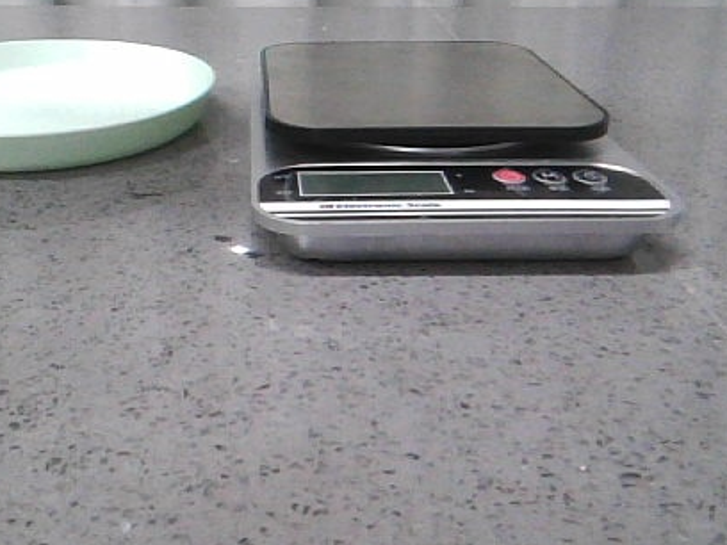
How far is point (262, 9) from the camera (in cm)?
77.0
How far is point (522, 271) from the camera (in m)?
0.300
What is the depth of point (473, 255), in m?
0.298
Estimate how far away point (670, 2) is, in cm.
82.0
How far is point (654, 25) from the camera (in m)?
0.831
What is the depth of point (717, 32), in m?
0.774
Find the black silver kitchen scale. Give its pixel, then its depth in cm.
(407, 171), 32.6 cm
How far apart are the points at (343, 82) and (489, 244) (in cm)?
57.1
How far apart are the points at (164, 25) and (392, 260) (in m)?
0.533
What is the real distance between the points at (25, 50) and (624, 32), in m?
0.577
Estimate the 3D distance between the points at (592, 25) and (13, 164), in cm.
57.7
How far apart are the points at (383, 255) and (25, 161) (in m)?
0.165
